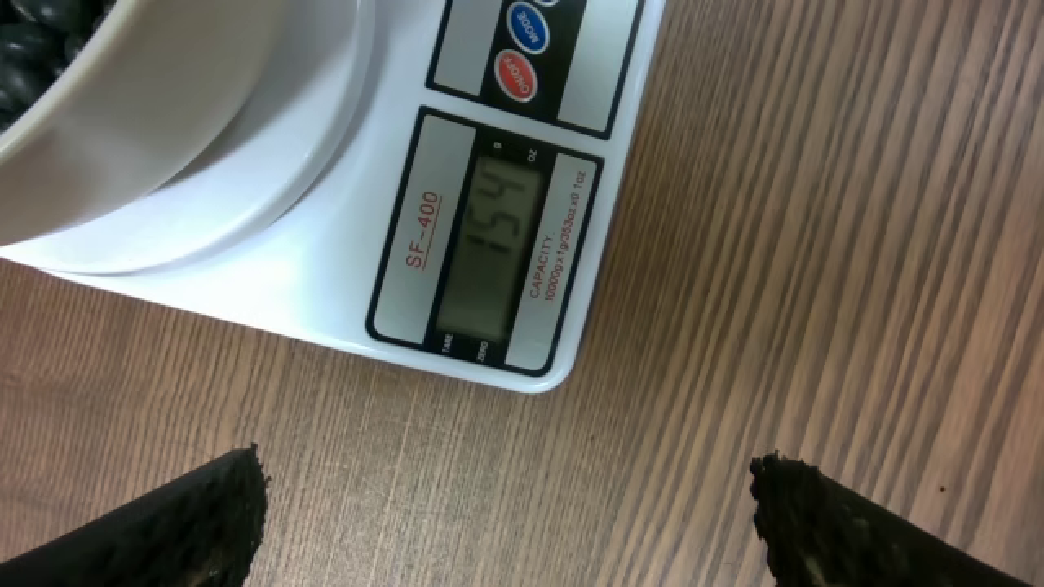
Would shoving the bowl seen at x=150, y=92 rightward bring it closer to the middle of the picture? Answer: yes
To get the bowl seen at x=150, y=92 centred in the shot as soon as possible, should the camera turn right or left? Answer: left
